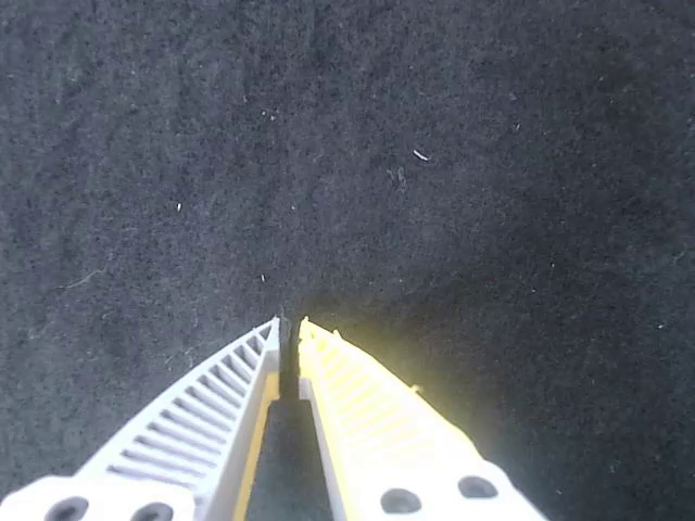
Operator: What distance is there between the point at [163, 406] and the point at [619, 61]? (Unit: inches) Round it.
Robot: 6 in
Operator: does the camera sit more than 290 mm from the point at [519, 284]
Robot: No
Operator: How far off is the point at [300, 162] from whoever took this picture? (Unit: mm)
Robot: 135 mm
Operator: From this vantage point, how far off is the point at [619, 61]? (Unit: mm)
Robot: 134 mm
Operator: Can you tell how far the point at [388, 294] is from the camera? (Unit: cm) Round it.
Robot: 13 cm
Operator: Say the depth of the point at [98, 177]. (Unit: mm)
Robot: 137 mm
